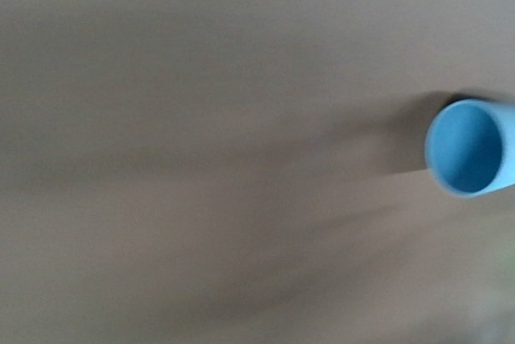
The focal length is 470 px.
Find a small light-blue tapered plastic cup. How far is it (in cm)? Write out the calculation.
Position in the image: (484, 146)
Edges: (493, 101), (493, 191)
Span in the image = 191 - 101 = 90 px
Physical span: about 7.3 cm
Distance = focal length * physical span / span in the image = 470 * 7.3 / 90 = 38.1 cm
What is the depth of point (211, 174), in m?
0.33
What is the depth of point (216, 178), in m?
0.33
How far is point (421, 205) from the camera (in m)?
0.47
